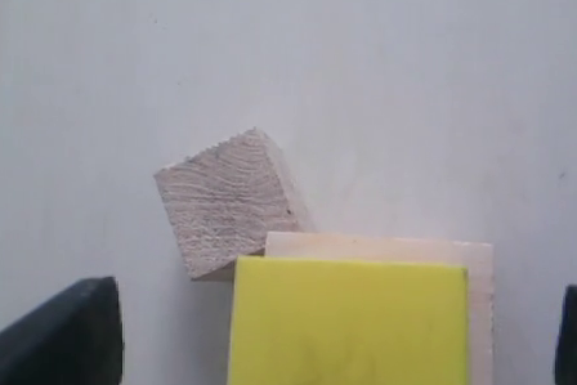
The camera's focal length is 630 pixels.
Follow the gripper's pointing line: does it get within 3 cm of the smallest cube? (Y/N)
N
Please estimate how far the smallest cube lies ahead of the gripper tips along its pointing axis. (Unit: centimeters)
13.8 cm
